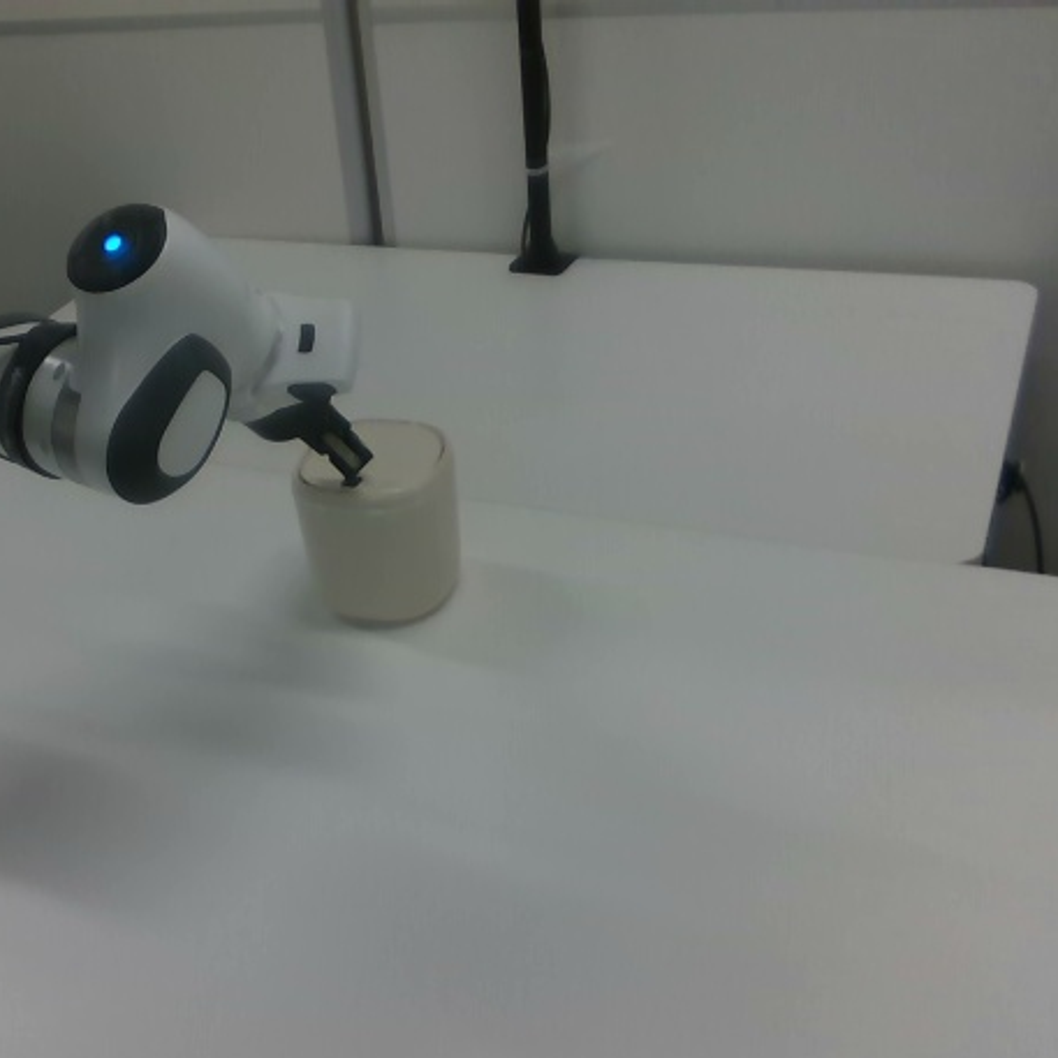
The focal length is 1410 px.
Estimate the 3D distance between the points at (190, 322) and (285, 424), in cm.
15.7
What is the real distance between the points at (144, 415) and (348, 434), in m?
0.272
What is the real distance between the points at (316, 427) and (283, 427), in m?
0.028
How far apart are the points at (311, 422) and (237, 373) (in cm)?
10.3
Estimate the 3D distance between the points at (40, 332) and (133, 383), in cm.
10.1
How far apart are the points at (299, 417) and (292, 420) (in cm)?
0.6
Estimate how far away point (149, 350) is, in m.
0.857
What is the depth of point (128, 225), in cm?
85.3
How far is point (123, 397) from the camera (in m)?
0.854
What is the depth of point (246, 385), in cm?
94.5
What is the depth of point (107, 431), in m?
0.853
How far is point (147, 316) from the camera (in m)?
0.849
